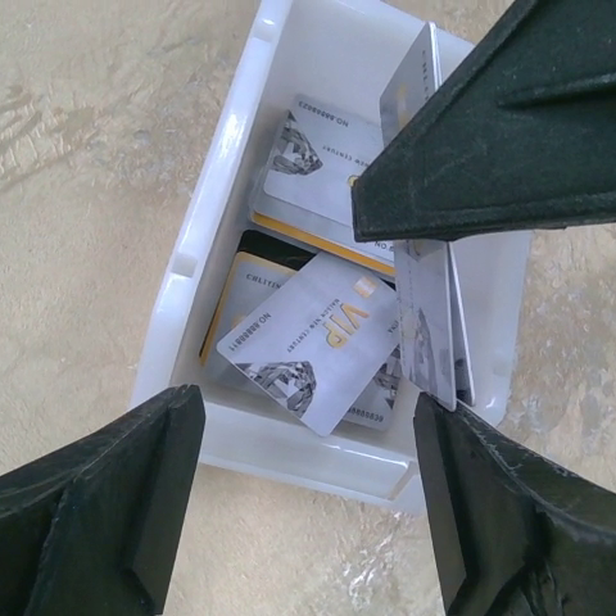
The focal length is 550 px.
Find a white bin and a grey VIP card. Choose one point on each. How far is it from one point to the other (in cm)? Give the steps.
White bin: pixel (326, 45), depth ≈ 22.1 cm
Grey VIP card: pixel (311, 343), depth ≈ 22.2 cm
Difference across the image ≈ 12.0 cm
Depth difference = 22.2 - 22.1 = 0.1 cm
Distance = sqrt(difference across the image^2 + depth difference^2) = sqrt(12.0^2 + 0.1^2) = 12.0 cm
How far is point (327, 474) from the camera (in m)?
0.207
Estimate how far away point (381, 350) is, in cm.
23.8
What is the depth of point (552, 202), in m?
0.103
